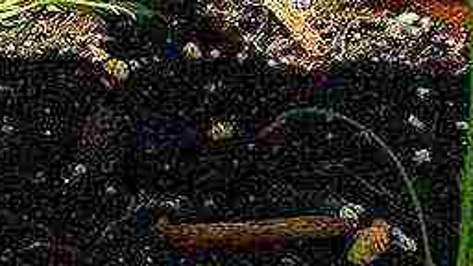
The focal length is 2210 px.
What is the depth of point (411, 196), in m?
0.47
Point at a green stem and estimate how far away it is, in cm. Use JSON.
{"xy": [392, 159], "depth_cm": 47.0}
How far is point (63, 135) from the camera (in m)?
0.50
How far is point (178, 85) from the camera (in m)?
0.52
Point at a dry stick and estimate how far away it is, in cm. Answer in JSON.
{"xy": [252, 231], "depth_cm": 46.4}
